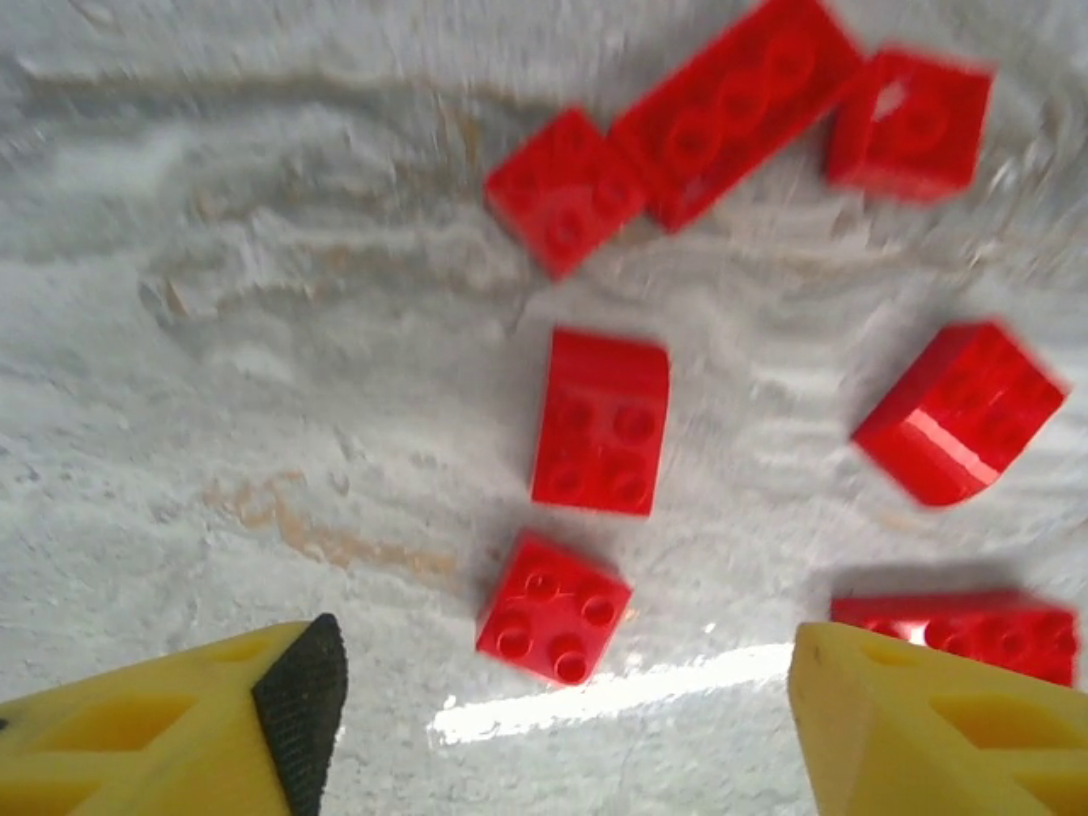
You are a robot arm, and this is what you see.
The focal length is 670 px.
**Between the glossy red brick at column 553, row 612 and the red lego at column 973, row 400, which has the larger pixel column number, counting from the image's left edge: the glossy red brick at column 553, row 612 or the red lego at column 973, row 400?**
the red lego

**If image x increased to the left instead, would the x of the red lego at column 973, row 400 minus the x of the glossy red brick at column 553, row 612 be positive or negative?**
negative

